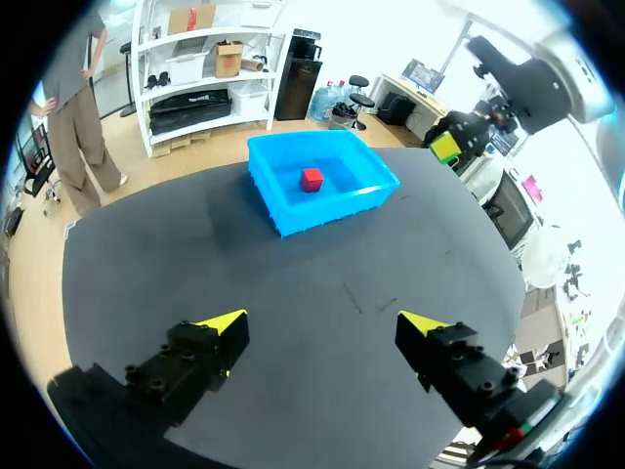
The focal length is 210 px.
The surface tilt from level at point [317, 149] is 85°.
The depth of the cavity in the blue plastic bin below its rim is 6.8 centimetres.
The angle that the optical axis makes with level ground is 55°.
